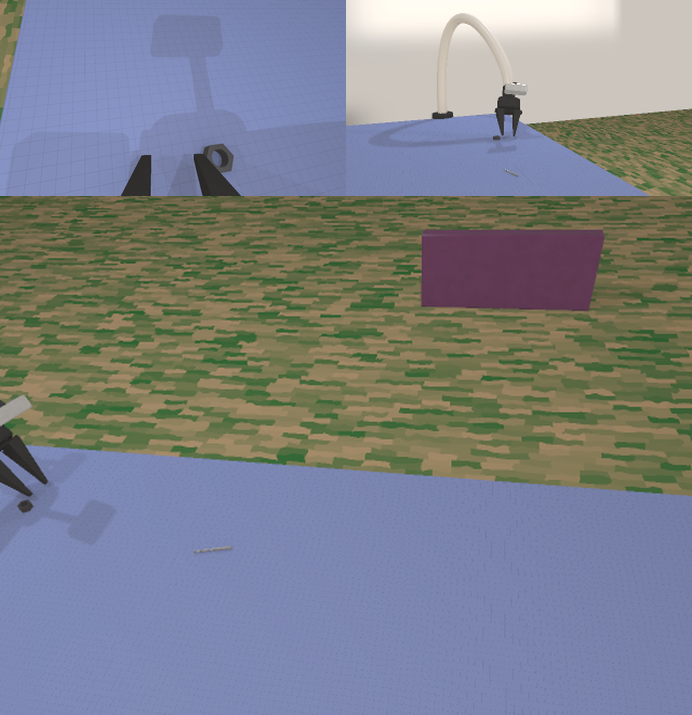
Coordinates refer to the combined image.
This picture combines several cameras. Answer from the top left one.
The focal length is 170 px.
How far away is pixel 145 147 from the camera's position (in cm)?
13.2

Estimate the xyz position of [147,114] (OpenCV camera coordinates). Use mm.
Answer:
(-23, 14, 143)

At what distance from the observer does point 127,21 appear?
180 mm

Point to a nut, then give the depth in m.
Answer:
(223, 155), 0.138 m

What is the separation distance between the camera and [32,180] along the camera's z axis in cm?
10.6

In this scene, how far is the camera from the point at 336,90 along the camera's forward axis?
0.669 feet

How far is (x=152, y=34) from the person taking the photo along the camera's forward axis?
7.09 inches

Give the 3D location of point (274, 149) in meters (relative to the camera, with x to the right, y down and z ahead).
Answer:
(0.084, 0.043, 0.157)

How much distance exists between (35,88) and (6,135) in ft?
0.13

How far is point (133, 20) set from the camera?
182mm

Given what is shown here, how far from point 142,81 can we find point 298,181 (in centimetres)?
15.0

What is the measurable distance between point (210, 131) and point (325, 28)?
237 mm

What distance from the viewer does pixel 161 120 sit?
14.4 centimetres

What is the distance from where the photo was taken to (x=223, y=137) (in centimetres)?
15.0
